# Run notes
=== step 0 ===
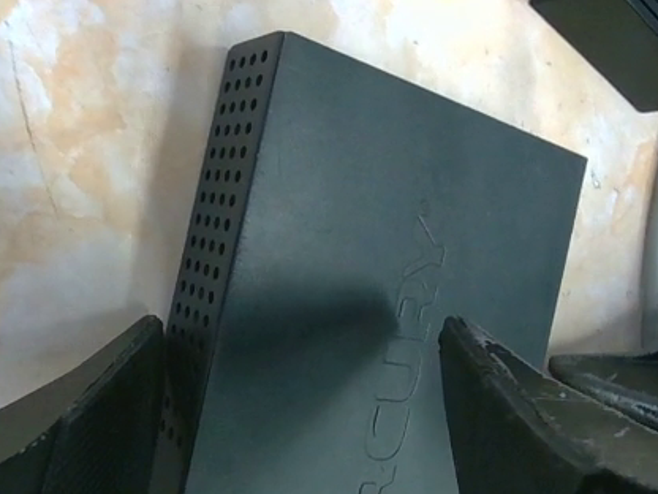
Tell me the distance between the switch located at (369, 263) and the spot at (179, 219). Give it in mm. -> 44
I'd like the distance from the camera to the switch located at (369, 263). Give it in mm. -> 150
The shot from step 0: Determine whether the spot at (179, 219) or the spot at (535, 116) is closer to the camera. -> spot at (179, 219)
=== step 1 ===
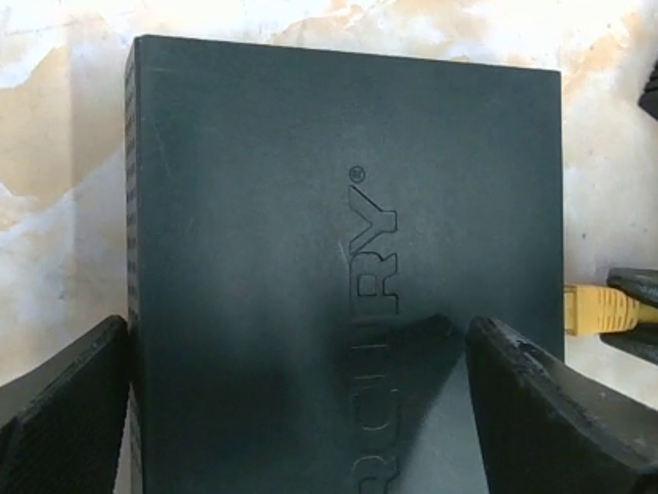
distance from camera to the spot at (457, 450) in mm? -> 153
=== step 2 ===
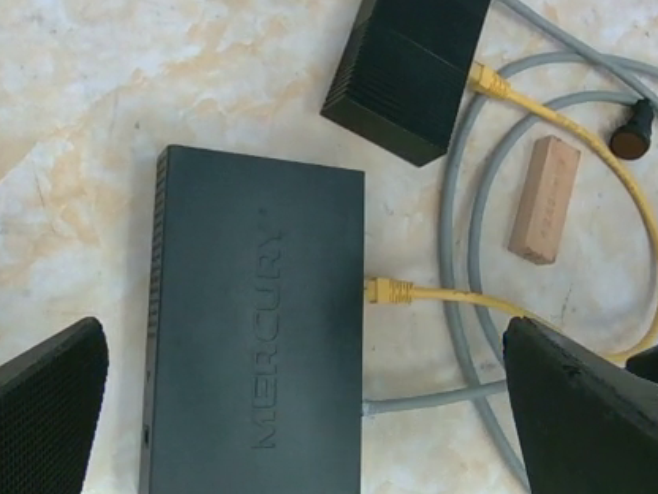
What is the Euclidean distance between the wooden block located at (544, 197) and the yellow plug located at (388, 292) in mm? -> 124
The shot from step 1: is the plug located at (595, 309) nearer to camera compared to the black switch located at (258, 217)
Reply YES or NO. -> NO
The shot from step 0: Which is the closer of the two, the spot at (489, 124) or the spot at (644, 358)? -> spot at (489, 124)
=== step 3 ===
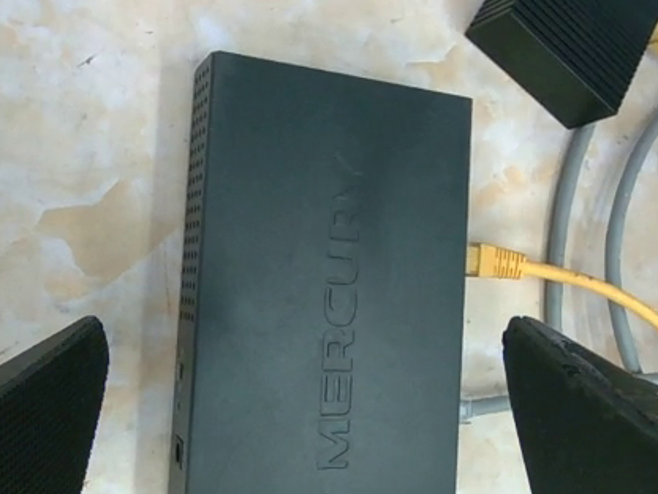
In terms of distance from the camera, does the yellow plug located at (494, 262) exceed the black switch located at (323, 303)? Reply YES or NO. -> YES
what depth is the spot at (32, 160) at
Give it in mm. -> 215
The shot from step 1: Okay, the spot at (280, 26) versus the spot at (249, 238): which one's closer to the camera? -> spot at (249, 238)
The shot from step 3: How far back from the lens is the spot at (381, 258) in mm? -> 239
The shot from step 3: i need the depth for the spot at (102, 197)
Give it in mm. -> 224
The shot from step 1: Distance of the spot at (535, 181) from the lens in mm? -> 162
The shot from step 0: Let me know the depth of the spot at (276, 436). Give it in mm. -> 141
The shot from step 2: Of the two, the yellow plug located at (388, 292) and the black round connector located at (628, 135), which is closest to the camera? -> yellow plug
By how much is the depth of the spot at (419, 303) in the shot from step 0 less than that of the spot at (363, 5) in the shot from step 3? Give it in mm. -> 108
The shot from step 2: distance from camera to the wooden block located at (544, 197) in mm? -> 407
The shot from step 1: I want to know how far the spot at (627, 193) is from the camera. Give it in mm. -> 204
